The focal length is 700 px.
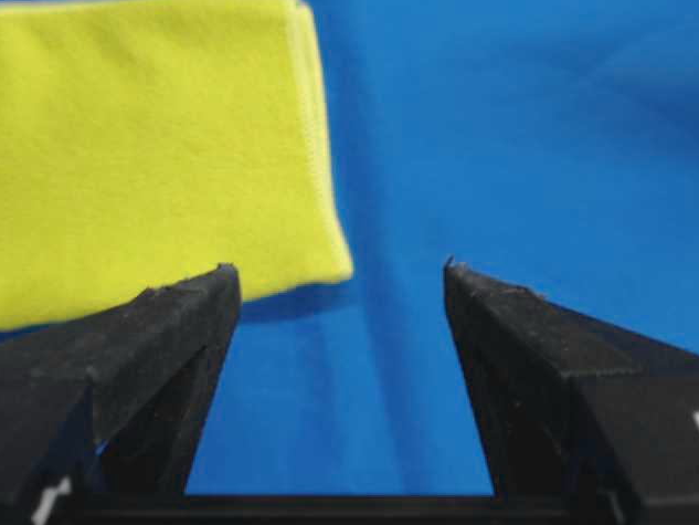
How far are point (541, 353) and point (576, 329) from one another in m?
0.013

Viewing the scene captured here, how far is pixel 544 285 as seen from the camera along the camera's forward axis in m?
0.273

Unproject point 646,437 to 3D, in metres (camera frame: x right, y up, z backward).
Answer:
(0.036, -0.021, -0.087)

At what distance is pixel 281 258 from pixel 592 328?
153 millimetres

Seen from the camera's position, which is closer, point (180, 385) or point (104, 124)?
point (180, 385)

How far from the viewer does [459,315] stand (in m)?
0.146

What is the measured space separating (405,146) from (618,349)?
189 millimetres

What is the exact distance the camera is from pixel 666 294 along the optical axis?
27.0 cm

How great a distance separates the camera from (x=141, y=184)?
0.253 metres

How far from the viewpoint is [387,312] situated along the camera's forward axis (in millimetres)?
270

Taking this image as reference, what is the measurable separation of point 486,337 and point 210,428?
0.522 feet

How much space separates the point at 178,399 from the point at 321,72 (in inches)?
7.20

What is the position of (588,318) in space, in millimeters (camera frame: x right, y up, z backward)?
(41, -10, -122)

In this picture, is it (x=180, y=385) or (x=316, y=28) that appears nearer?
(x=180, y=385)

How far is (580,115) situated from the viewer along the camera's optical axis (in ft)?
0.938

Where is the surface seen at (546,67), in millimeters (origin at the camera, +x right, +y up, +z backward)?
(81, 80, -289)

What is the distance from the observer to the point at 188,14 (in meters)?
0.263

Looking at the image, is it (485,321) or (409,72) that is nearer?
(485,321)

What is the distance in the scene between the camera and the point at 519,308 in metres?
0.126

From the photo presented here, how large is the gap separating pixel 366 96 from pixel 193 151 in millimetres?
75

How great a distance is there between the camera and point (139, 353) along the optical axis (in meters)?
0.102
